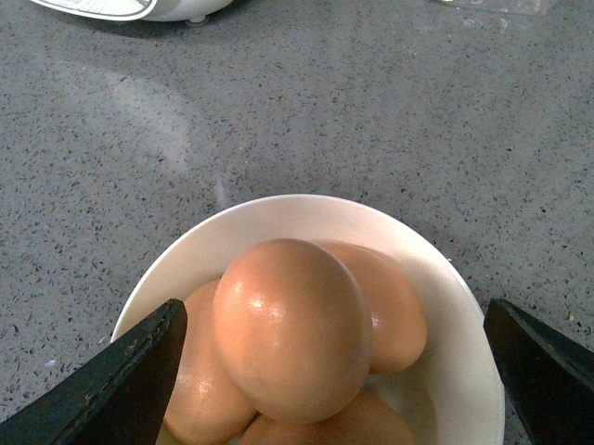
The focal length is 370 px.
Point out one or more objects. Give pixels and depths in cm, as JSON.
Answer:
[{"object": "topmost egg", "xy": [292, 324], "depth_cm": 8.4}, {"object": "white bowl", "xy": [457, 316], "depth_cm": 11.8}]

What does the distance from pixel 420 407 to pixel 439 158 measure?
0.14 meters

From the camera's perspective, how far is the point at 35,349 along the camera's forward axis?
15.7 centimetres

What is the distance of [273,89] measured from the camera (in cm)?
24.6

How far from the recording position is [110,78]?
255 mm

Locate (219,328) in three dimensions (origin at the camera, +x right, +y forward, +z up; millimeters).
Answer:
(-20, 93, -26)

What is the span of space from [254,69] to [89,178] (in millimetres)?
130

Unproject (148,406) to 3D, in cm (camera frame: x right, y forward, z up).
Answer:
(-3.3, 8.1, -4.0)

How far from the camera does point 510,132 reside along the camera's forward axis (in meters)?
0.22

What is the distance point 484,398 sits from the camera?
0.344ft

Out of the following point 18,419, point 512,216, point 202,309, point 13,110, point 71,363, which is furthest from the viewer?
point 13,110

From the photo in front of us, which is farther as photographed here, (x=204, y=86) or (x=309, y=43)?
(x=309, y=43)

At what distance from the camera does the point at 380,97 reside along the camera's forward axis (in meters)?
0.24

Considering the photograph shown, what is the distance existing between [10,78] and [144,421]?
28.6 cm

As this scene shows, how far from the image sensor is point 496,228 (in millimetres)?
185

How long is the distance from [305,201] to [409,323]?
0.183ft

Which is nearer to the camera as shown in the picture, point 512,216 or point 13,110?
point 512,216

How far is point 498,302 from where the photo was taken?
0.10 metres
